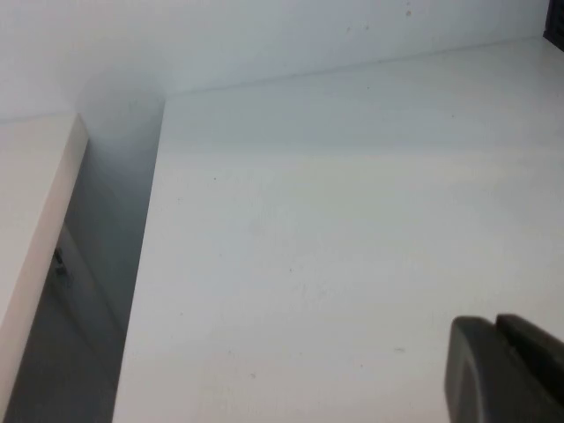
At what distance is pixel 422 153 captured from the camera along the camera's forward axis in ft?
1.357

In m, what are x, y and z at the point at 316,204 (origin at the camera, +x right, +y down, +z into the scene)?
(0.027, -0.010, 0.380)

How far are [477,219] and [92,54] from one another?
350mm

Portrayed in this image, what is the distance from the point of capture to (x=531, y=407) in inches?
2.92

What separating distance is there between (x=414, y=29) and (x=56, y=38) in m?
0.325

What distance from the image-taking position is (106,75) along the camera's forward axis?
48.7 cm

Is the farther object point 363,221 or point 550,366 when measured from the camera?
point 363,221

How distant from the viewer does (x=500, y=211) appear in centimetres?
35.6

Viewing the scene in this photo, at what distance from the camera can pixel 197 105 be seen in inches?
20.08

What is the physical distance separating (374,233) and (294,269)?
0.060m

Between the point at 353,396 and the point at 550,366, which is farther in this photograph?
the point at 353,396

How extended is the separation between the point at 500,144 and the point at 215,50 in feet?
0.856

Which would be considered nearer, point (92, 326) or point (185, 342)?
point (185, 342)

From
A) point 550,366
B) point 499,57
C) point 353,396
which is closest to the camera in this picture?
point 550,366

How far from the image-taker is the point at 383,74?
1.698ft

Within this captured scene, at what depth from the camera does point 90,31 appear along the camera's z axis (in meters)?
0.459

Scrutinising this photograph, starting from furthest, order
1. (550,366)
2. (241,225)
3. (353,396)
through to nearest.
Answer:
(241,225) > (353,396) > (550,366)

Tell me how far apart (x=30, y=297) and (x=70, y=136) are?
0.566 ft

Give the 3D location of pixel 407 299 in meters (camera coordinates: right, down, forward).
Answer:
(0.074, 0.047, 0.309)

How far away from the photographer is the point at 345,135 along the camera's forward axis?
444mm

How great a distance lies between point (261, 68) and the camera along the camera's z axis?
20.11 inches

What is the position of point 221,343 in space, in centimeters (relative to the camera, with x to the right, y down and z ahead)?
(-3.2, 6.9, 29.6)

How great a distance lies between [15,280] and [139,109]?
0.752ft
